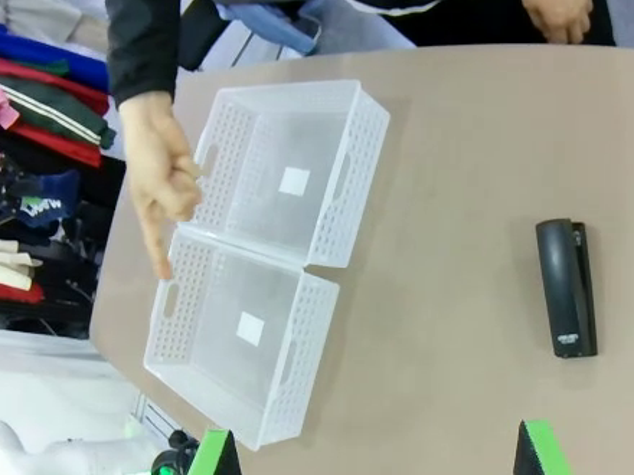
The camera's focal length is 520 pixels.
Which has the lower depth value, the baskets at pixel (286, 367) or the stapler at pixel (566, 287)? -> the stapler
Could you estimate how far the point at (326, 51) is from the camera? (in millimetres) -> about 2211 millimetres
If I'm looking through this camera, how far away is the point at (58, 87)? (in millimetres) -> about 1781 millimetres
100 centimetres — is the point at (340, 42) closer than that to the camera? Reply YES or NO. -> NO
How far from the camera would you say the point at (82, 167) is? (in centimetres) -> about 195 centimetres
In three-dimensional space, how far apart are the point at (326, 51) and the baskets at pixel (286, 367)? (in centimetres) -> about 191 centimetres
